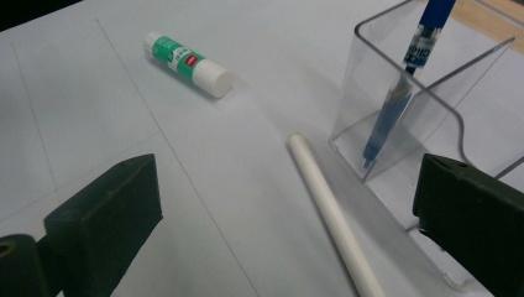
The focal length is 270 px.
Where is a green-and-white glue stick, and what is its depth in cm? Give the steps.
Location: (208, 74)
Edges: (181, 75), (193, 52)
Size in pixels = sqrt((193 - 181)**2 + (75 - 52)**2) = 26 px
True size ~ 2.3 cm
Depth = focal length * true size / size in pixels = 270 * 2.3 / 26 = 23.9 cm
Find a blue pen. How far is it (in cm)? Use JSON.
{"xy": [423, 48], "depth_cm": 14.1}
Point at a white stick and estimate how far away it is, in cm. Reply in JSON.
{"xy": [357, 265], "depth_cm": 15.9}
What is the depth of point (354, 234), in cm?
17.6
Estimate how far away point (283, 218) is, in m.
0.19
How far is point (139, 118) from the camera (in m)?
0.24
